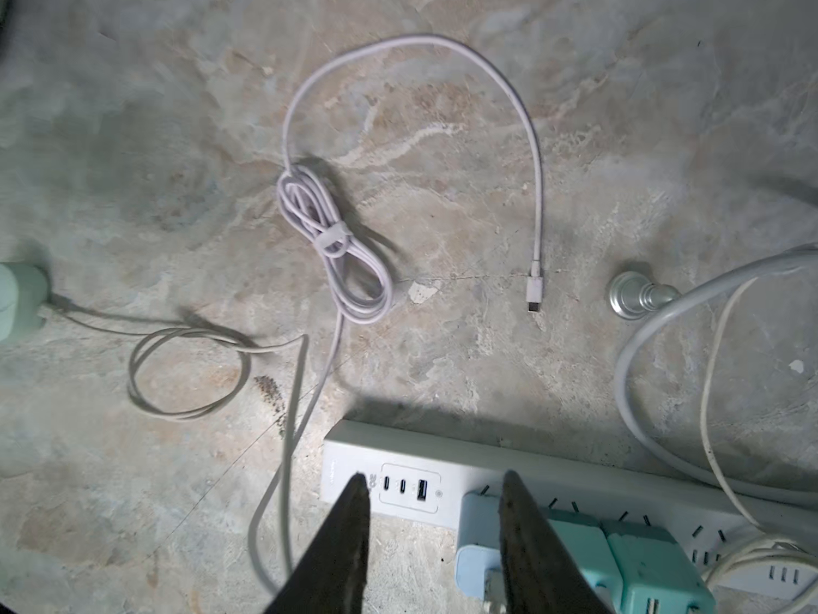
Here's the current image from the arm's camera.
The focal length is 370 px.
To line up with the mint green case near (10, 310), the gripper must shift left.
The forward offset of the mint green case from the gripper's fingertips along the approach axis is 18 cm.
The grey power strip sits 18 cm from the gripper's fingertips.
